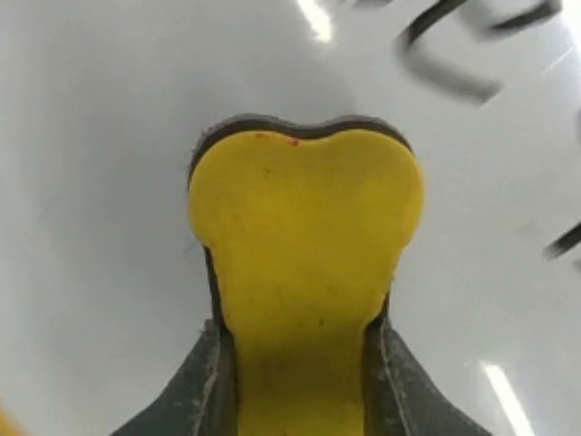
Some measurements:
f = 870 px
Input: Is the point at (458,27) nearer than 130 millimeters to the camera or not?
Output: No.
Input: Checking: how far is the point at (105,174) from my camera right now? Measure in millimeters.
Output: 189 millimeters.
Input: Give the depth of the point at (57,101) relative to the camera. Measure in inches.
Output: 7.3 inches.
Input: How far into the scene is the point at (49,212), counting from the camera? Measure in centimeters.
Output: 19.3 centimeters.
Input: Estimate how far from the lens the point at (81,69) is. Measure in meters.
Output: 0.184 meters.
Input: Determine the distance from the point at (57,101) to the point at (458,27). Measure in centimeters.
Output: 8.5 centimeters.
